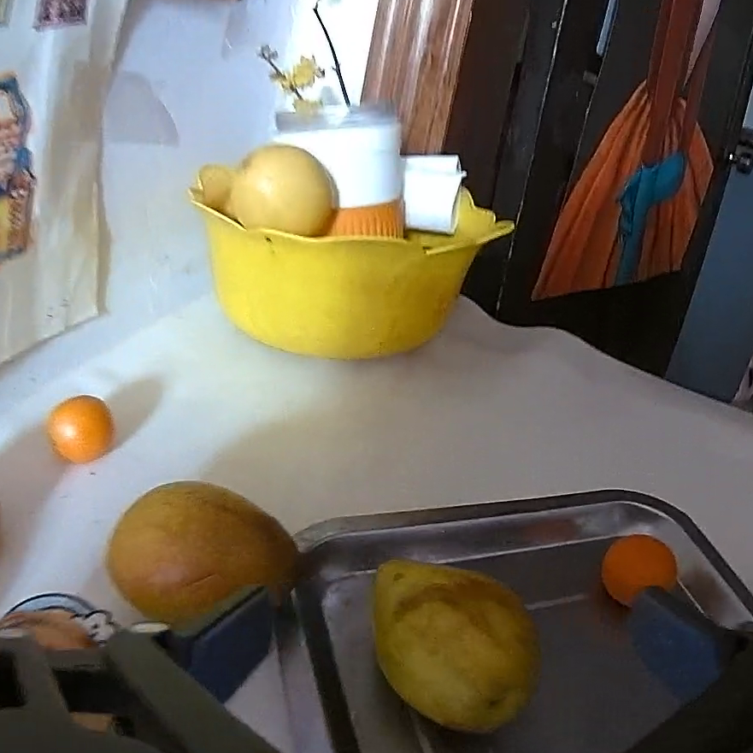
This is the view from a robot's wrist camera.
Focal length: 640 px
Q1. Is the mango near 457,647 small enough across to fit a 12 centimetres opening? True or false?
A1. true

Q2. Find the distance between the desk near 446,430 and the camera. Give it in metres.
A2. It's about 0.368 metres away.

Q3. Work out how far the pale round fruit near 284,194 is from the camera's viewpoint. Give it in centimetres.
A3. It's 30.5 centimetres away.

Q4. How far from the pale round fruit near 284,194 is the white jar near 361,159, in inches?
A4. approx 2.6 inches

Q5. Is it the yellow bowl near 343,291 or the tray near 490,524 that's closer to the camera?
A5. The tray is the nearer one.

